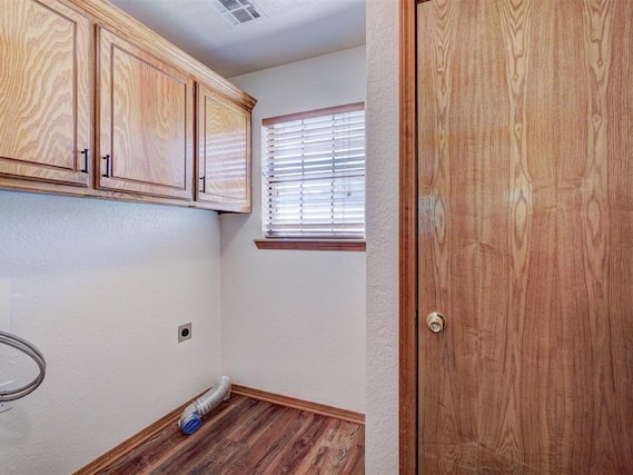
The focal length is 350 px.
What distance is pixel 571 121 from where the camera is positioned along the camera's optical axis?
37.0 inches

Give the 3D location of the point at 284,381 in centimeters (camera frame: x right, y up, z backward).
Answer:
(-22, -100, -243)

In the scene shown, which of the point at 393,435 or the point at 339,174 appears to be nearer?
the point at 393,435

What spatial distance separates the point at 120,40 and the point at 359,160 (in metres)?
1.35

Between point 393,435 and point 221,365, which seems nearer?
point 393,435

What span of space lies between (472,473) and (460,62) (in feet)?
4.15

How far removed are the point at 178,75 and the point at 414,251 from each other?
157 cm

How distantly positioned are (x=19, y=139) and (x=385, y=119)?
122 cm

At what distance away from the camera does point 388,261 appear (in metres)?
1.13

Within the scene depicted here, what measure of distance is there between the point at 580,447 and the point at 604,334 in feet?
1.08

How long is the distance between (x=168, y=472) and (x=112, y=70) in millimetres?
1907

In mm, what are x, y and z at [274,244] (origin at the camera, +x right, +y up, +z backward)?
(-288, -46, -2417)

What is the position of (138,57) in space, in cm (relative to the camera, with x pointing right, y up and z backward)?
(-82, 83, -164)

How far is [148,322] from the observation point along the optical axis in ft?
6.80

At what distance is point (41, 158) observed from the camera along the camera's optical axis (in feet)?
4.15

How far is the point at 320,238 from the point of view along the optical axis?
231 centimetres

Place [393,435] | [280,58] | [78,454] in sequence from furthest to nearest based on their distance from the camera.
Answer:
[280,58], [78,454], [393,435]

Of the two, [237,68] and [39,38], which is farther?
[237,68]

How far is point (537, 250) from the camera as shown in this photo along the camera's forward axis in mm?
978

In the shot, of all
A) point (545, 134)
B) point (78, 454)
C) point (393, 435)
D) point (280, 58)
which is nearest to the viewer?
point (545, 134)

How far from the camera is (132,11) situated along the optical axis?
5.99 ft

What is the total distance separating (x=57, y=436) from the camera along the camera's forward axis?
5.44 ft

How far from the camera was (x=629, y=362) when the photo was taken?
0.90 metres
